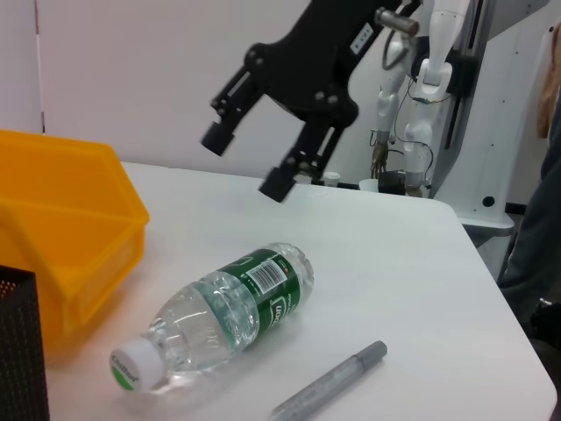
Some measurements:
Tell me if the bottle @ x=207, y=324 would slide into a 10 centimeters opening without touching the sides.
yes
